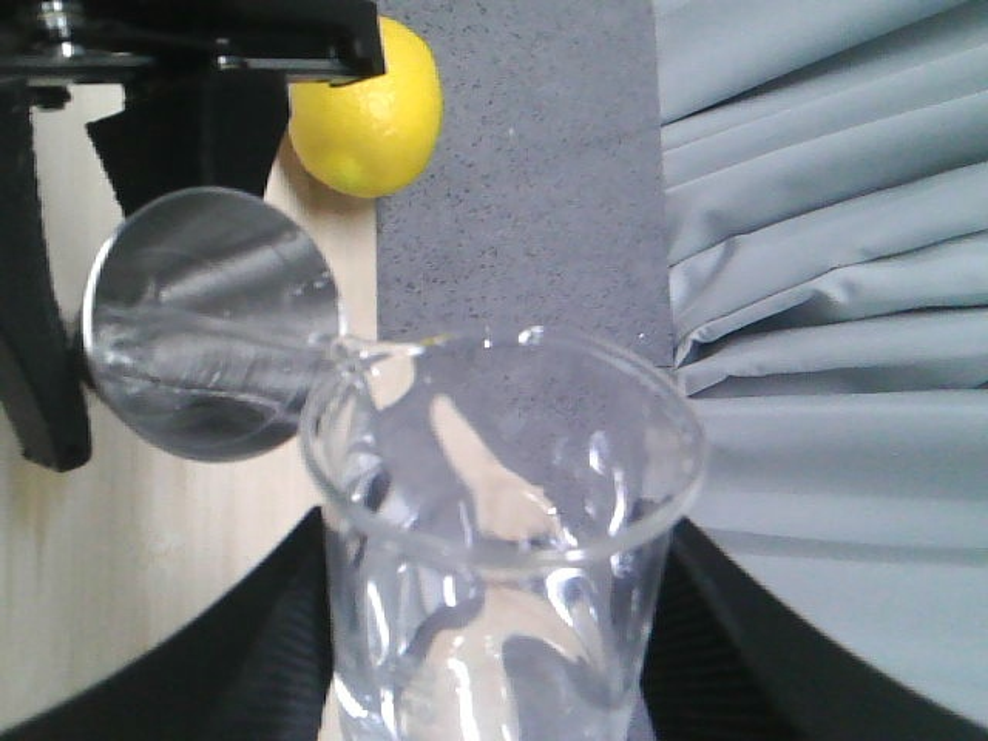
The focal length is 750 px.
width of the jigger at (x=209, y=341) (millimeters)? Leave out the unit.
44
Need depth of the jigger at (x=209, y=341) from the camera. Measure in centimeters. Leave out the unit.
14.3
